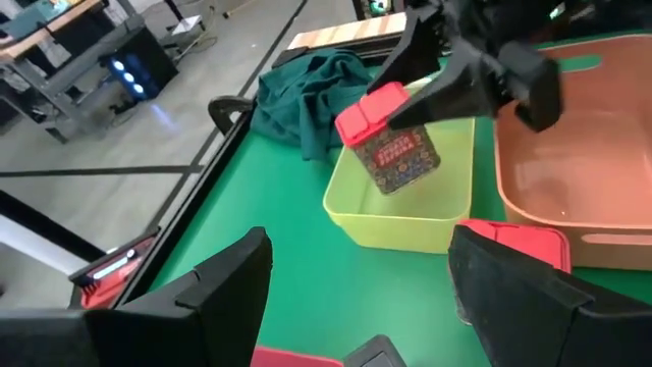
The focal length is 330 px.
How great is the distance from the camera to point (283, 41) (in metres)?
2.946

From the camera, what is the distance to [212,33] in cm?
379.2

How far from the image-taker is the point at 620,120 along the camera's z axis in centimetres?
31.6

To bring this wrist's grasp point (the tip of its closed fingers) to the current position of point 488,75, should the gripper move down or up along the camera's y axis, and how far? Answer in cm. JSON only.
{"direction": "up", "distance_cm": 8.8}

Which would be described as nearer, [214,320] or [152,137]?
[214,320]

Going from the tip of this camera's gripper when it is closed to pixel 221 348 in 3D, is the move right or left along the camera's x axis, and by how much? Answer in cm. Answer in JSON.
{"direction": "left", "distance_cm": 3.2}

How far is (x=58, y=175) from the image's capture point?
270.3cm

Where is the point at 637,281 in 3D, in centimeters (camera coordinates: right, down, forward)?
(22.4, 6.9, 23.7)

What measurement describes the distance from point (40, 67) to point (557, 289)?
13.312 ft

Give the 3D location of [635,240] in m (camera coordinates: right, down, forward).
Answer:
(0.189, 0.033, 0.201)

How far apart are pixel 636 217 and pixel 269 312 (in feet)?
1.086

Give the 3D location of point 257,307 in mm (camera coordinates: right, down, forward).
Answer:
(-19, 33, 89)

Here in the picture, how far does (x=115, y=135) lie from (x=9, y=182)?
42.98 inches

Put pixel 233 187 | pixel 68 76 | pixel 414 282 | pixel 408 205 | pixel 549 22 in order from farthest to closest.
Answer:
pixel 68 76, pixel 233 187, pixel 408 205, pixel 414 282, pixel 549 22

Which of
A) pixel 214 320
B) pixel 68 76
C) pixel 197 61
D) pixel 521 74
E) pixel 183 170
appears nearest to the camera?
pixel 214 320

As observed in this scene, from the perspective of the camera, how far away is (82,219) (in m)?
2.142

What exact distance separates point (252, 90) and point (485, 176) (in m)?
2.420

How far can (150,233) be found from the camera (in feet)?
3.627

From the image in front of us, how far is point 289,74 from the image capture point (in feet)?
1.804

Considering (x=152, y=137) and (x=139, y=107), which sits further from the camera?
(x=139, y=107)

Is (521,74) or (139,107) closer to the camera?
(521,74)

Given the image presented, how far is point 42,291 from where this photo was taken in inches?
72.09

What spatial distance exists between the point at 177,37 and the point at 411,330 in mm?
4050

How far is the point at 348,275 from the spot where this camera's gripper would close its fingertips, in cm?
22.3

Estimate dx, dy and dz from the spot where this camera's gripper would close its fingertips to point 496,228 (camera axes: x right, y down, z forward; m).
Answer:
(0.098, 0.008, 0.103)

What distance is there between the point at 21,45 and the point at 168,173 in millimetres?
1621

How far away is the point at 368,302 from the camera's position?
0.980 ft
